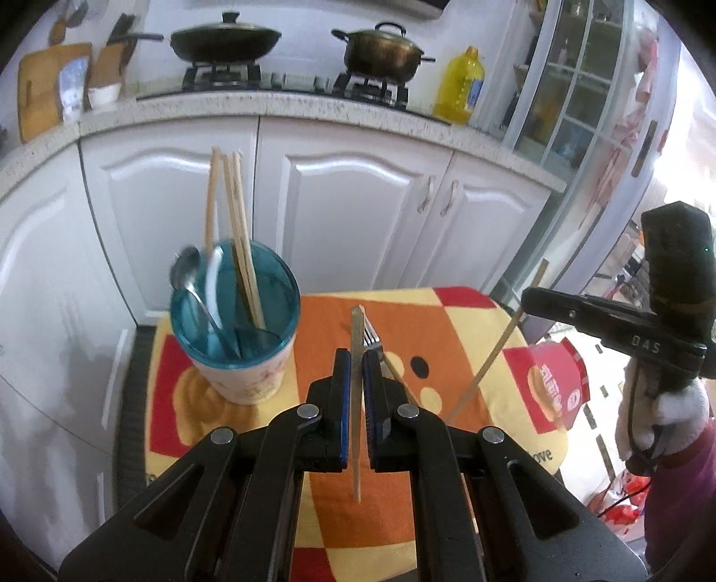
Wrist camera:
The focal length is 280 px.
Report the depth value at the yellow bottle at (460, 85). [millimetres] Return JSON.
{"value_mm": 775}
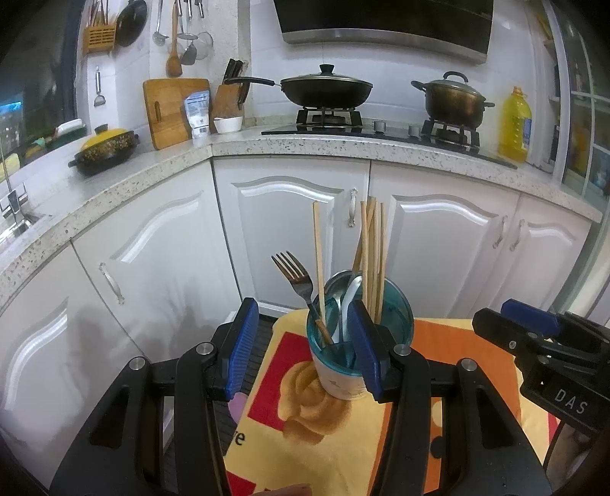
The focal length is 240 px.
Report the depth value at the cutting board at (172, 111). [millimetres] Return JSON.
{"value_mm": 672}
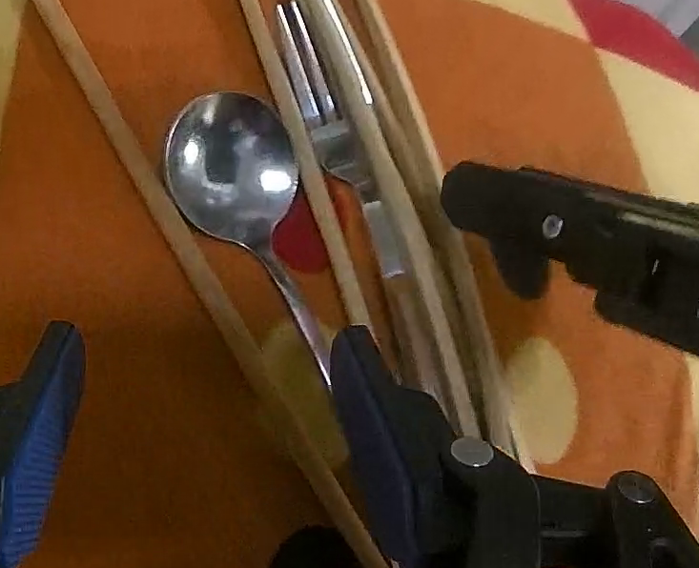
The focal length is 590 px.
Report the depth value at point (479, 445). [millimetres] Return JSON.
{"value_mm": 88}
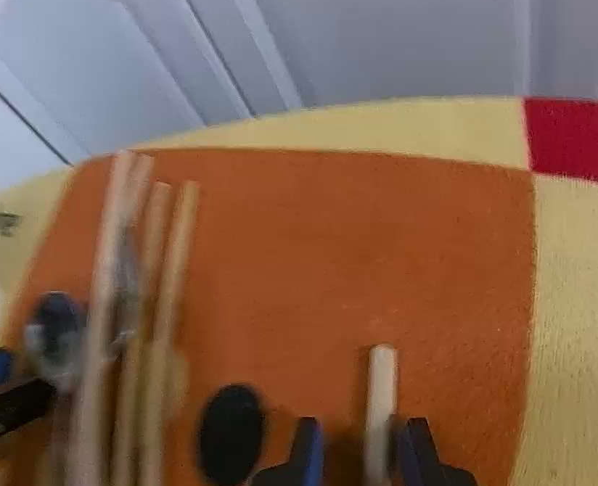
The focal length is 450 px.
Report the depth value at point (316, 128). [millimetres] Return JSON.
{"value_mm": 201}
